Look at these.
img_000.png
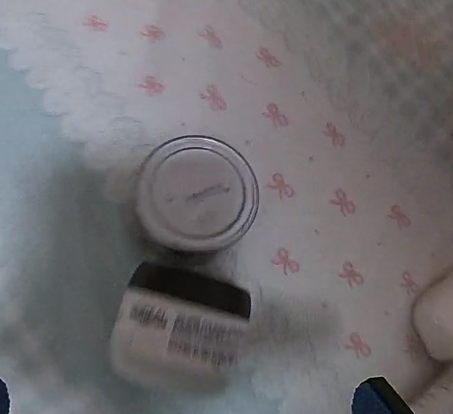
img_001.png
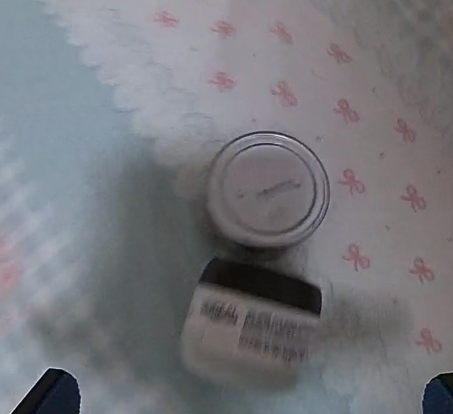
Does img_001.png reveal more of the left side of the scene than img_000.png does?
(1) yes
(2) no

1

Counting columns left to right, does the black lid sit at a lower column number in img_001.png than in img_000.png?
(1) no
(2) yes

1

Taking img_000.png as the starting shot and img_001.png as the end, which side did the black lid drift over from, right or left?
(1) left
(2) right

1

